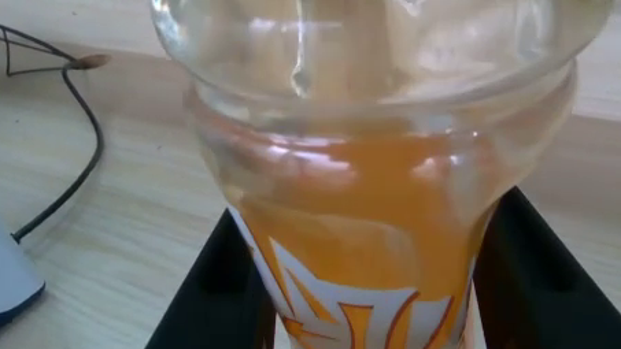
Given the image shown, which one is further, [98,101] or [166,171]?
[98,101]

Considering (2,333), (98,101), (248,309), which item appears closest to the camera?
(248,309)

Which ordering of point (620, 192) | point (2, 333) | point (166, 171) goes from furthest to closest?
point (166, 171), point (620, 192), point (2, 333)

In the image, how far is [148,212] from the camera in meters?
0.344

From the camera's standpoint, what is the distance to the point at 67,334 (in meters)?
0.260

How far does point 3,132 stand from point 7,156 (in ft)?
0.187

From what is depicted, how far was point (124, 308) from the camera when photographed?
0.890ft

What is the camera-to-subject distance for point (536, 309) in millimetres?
74

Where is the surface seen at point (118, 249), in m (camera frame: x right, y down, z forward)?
(-0.129, 0.051, 0.313)

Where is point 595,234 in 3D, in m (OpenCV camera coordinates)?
(0.186, 0.039, 0.283)

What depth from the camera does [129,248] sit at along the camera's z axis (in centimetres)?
31.3

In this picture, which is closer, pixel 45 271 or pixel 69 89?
pixel 45 271

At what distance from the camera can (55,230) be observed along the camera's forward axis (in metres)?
0.334

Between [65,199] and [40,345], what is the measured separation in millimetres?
126

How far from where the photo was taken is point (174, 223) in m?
0.331

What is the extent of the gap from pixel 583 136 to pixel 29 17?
27.55 inches

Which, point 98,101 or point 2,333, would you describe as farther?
point 98,101

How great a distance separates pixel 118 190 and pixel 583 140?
1.257ft

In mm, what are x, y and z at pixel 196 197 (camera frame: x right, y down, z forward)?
(-87, 18, 354)

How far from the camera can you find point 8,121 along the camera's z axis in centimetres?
49.5

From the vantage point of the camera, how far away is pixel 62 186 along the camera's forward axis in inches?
15.10

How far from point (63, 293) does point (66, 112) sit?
279mm

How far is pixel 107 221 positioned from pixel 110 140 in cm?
13.0
